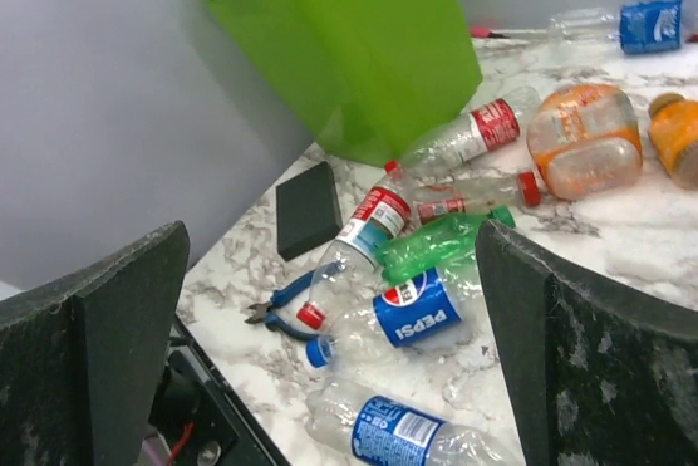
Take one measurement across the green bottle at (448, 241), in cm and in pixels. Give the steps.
Physical span: about 15.3 cm
Endpoints: (383, 266), (512, 217)
Span in pixels = sqrt((512 - 383)^2 + (266 - 217)^2) = 138 px
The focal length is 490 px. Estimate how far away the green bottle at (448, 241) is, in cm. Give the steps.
Depth = focal length * physical span / span in pixels = 490 * 15.3 / 138 = 54.3 cm
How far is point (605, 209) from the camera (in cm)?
53.1
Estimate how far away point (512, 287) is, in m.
0.115
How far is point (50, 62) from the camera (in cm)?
69.0
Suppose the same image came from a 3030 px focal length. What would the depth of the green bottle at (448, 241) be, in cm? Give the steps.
Depth = focal length * physical span / span in pixels = 3030 * 15.3 / 138 = 335.9 cm
